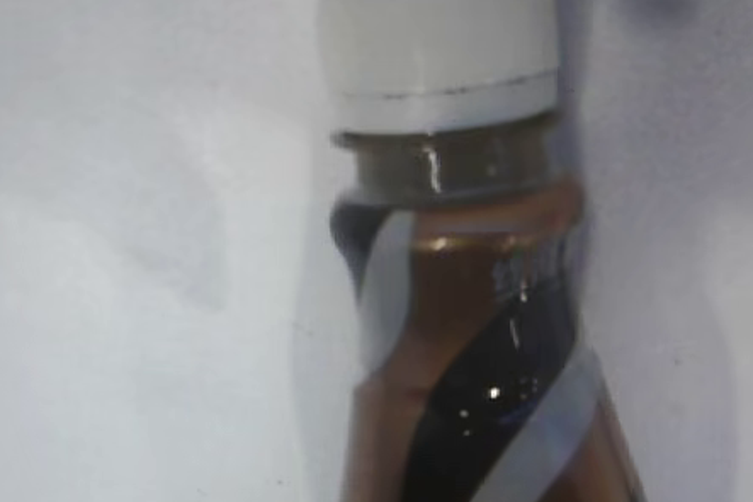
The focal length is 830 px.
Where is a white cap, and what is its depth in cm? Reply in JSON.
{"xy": [424, 58], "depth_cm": 10.5}
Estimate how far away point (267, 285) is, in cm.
15.8
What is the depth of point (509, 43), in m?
0.108
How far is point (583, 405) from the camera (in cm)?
12.6
